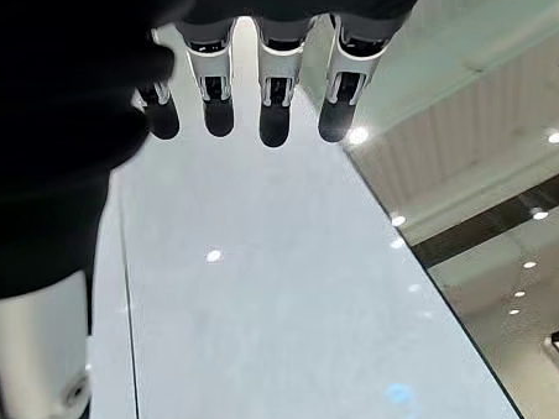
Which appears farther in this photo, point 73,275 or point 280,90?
point 280,90

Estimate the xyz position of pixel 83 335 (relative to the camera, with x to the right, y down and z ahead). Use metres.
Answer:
(-0.033, 0.021, 0.062)

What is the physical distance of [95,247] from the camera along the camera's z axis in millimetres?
61

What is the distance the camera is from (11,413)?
58 millimetres

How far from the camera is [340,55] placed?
0.128 m

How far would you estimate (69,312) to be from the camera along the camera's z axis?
5.7 centimetres

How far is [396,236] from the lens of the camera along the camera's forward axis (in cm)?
82.6

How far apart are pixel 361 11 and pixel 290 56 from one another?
62mm

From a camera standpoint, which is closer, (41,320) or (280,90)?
(41,320)

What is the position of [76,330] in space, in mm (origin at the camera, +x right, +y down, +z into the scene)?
(-33, 20, 60)

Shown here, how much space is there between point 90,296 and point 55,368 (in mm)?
18

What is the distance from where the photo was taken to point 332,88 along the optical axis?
0.161 metres

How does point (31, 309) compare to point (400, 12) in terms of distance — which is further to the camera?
point (400, 12)

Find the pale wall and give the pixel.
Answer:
(276, 341)

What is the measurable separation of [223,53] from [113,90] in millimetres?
105

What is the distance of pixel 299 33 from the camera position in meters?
0.126

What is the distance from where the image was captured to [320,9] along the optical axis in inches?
3.34
